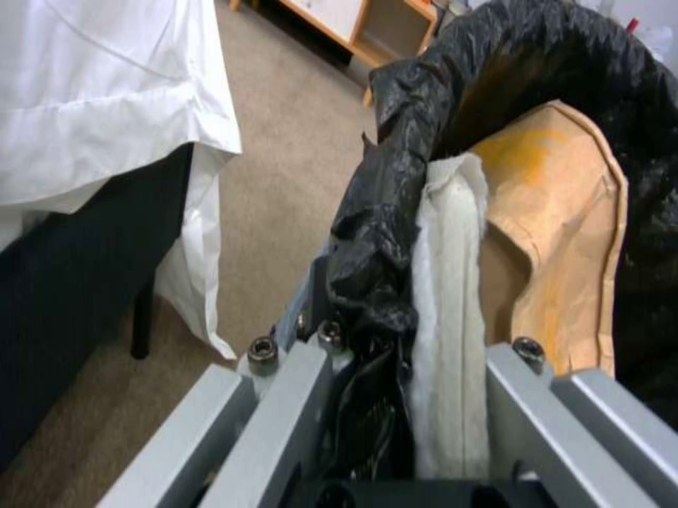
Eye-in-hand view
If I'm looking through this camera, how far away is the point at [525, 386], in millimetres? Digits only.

77

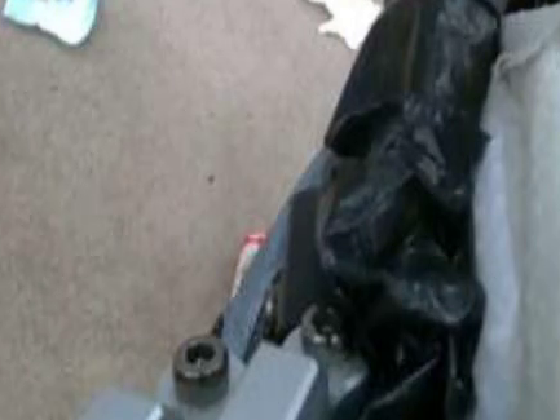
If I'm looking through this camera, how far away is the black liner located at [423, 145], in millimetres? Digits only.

104

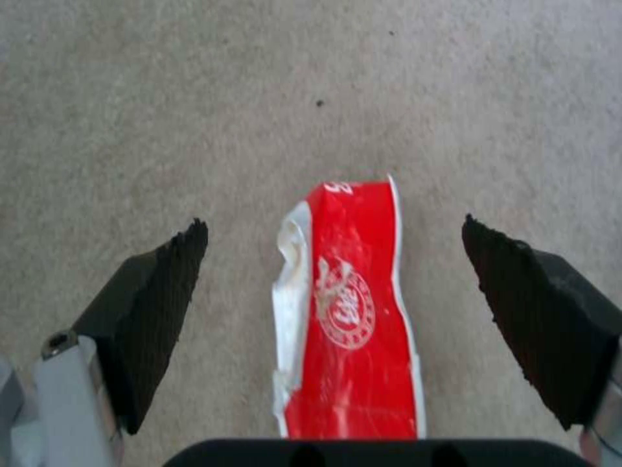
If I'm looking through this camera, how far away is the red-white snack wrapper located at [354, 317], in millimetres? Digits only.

187

